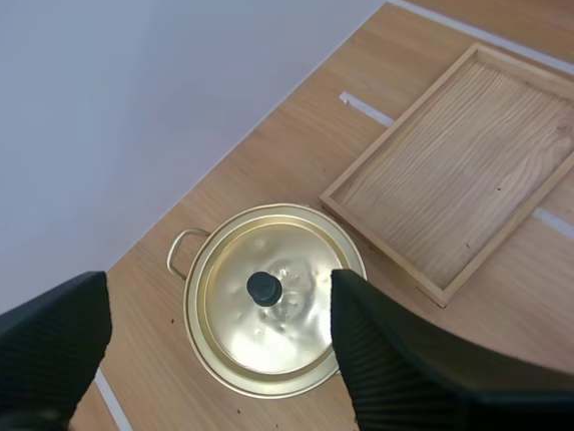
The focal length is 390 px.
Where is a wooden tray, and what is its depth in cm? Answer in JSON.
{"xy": [446, 184], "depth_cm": 40.3}
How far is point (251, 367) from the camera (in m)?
0.329
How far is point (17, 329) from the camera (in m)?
0.074
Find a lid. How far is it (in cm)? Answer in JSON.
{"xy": [258, 283], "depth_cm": 32.4}
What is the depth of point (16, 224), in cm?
36.9
